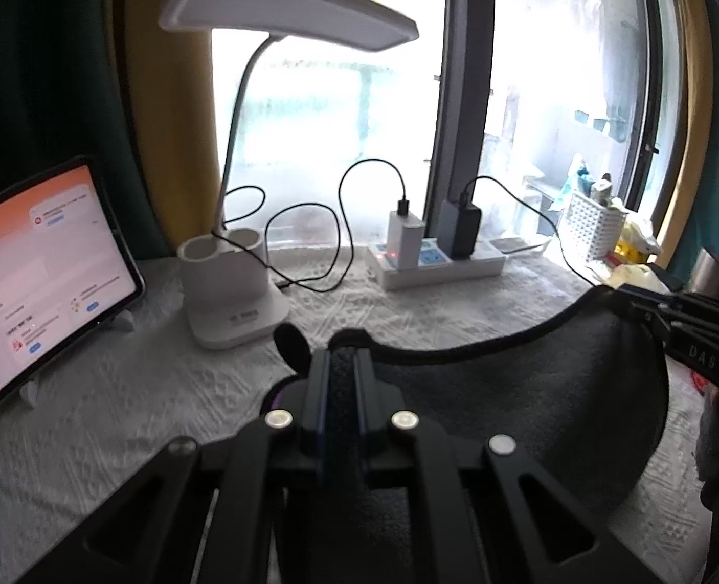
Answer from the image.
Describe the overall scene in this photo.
A table with a pale textured cloth stands by a bright window with curtains at the sides. On it are a tablet, a desk lamp and a power strip with chargers plugged in. Dark gripper arms in the foreground are at a piece of dark fabric, with another device holding its right side.
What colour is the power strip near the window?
The power strip is white.
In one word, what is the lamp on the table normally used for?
Lighting
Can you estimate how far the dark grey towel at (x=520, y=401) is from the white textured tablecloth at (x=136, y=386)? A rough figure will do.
about 11 inches
